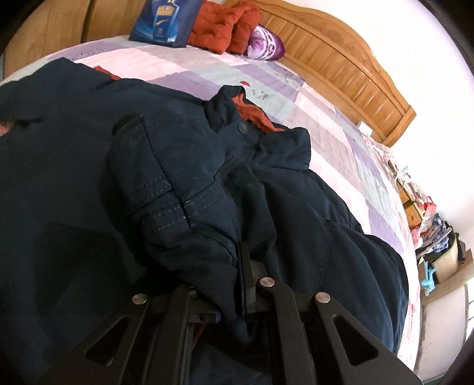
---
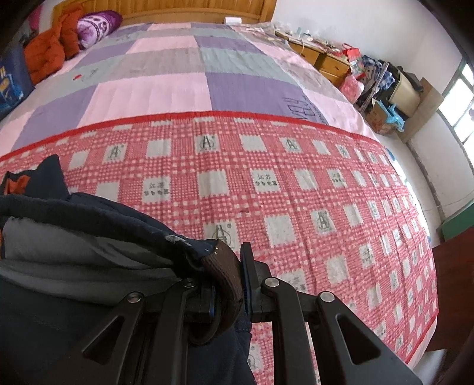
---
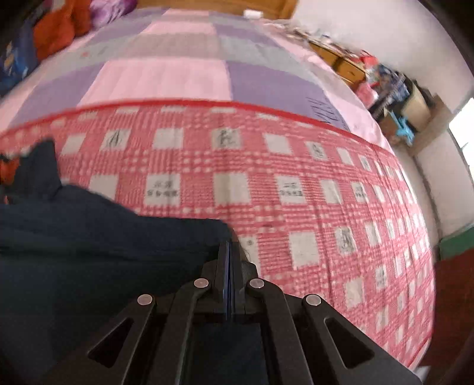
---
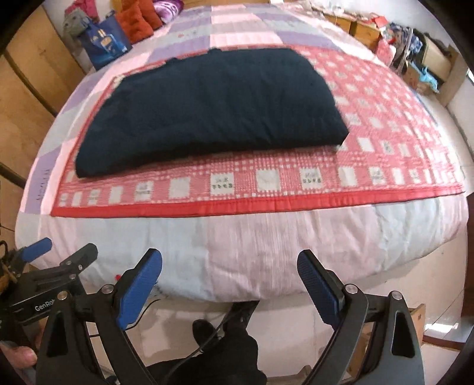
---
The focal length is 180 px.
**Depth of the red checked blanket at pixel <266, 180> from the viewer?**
300 millimetres

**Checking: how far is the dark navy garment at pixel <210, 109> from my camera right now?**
299 millimetres

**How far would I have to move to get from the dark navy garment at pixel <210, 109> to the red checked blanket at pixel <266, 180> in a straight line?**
164 millimetres

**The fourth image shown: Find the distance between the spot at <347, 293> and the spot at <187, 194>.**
276 millimetres

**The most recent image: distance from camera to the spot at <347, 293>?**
68 millimetres

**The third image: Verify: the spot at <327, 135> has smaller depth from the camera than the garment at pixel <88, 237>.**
Nope

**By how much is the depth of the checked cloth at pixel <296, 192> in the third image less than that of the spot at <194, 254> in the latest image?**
76 millimetres

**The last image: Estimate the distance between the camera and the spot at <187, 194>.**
303 millimetres

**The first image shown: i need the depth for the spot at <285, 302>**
62 millimetres

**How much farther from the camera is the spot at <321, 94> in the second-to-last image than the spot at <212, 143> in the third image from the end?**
79 millimetres

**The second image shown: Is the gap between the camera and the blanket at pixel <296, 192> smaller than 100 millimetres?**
Nope

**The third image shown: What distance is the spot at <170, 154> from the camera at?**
188 millimetres

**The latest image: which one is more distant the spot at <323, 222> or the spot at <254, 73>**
The spot at <254, 73>

